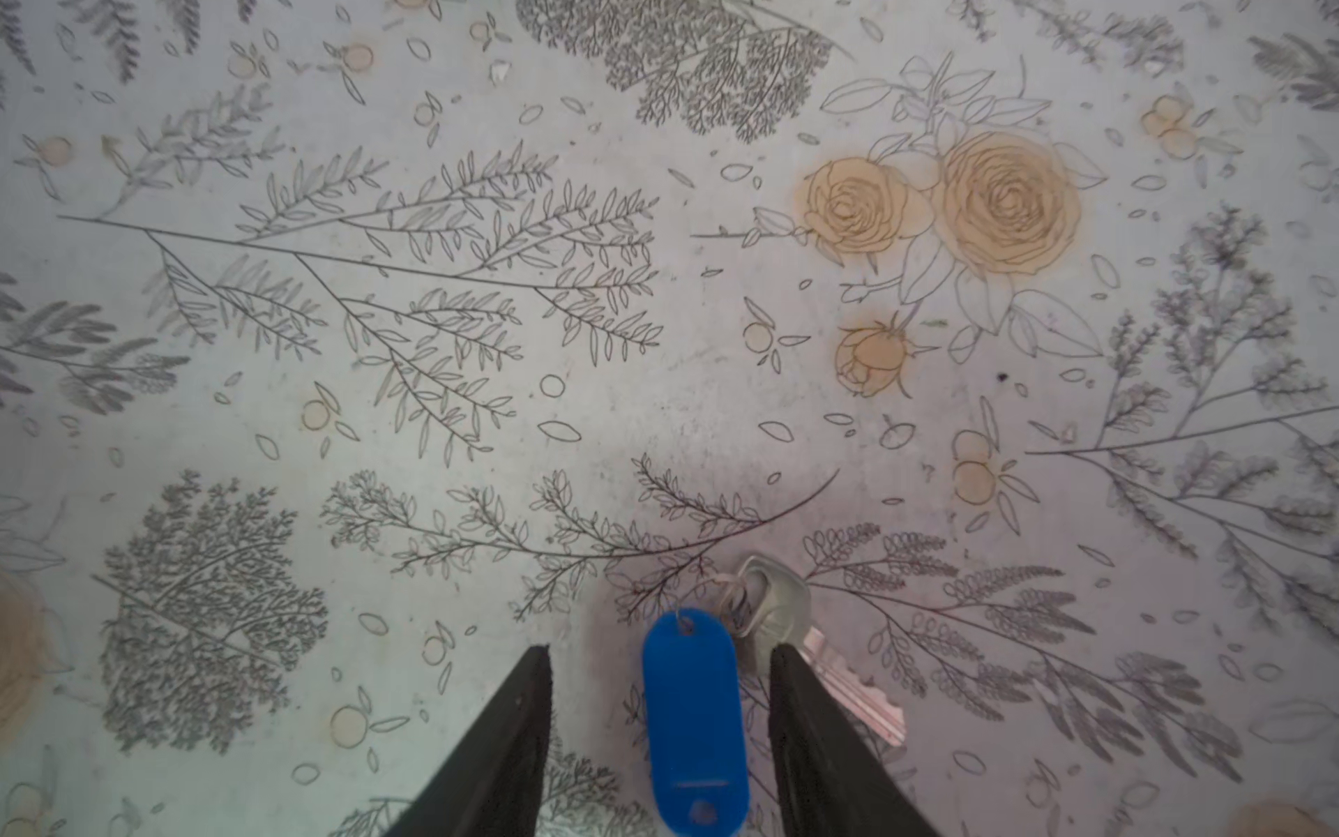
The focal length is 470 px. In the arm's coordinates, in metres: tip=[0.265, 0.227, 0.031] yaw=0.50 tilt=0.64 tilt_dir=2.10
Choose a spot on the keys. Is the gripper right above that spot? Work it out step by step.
Keys: at (692, 717)
Spot straight below the gripper: (658, 649)
Offset right in the image ≈ 0.008 m
Offset up in the image ≈ -0.014 m
Image right, in the arm's axes = (cos(yaw), sin(yaw)) = (cos(0.50), sin(0.50)) = (0.878, 0.479)
Image up, in the arm's axes = (-sin(yaw), cos(yaw)) = (-0.479, 0.878)
Move = offset right × image right + offset up × image up = 0.008 × (0.878, 0.479) + (-0.014) × (-0.479, 0.878) = (0.014, -0.008) m
New position = tip + move = (0.265, 0.227) + (0.014, -0.008) = (0.279, 0.219) m
Length of the move = √(0.014² + (-0.008)²) = 0.016 m
Lined up (within 0.02 m)? 0.016 < 0.02, so yes
